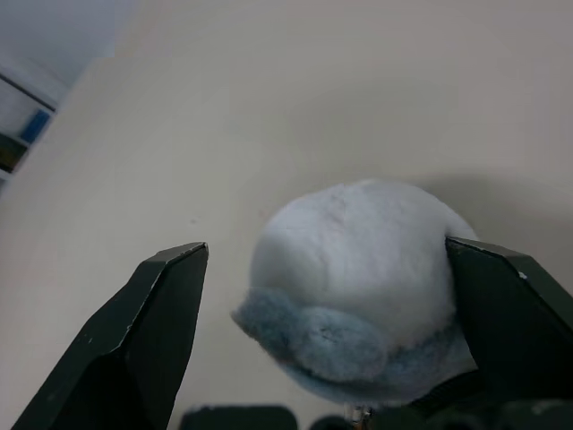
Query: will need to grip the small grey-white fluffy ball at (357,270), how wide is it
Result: A grasp on the small grey-white fluffy ball at (357,270) requires a jaw opening of about 0.053 meters.
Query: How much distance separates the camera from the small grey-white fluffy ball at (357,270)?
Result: Seen from the camera, the small grey-white fluffy ball at (357,270) lies at a depth of 0.083 meters.
